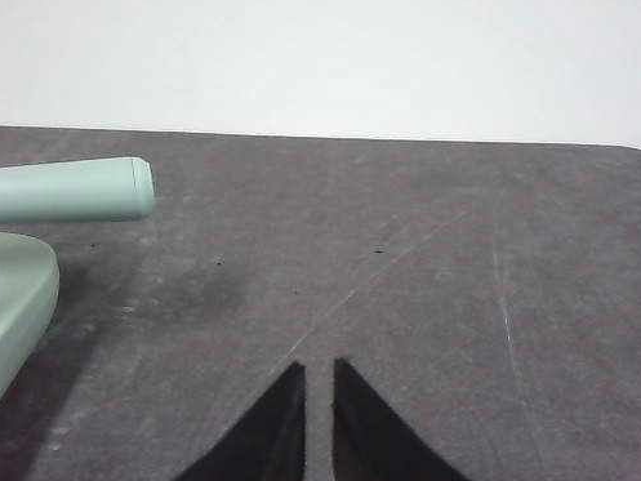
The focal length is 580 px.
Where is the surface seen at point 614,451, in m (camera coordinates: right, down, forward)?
(0.146, 0.106, 0.292)

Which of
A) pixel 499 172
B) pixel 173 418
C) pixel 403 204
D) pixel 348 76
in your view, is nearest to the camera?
pixel 173 418

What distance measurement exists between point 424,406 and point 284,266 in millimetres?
166

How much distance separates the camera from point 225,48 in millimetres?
668

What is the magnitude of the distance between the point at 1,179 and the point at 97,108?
0.47 metres

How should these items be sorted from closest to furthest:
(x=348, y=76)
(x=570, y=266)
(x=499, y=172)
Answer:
1. (x=570, y=266)
2. (x=499, y=172)
3. (x=348, y=76)

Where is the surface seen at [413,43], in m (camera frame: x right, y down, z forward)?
(0.106, -0.226, 0.667)

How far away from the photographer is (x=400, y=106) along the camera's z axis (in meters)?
0.70

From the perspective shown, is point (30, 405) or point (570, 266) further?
point (570, 266)

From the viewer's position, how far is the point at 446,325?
0.38 metres

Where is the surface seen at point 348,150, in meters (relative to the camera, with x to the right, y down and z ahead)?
(0.033, -0.106, 0.682)

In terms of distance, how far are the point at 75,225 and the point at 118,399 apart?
0.22 m

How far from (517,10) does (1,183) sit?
0.58 m

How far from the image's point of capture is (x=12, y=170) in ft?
0.91

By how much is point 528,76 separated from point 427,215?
0.27 meters

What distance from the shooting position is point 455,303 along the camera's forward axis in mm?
403

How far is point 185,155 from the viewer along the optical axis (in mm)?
642

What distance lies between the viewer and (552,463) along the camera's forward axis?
28.4 centimetres

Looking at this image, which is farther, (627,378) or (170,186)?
(170,186)

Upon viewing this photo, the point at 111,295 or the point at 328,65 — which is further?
the point at 328,65

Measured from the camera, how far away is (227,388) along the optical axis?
321mm

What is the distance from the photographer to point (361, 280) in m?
0.43

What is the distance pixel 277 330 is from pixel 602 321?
0.22 metres
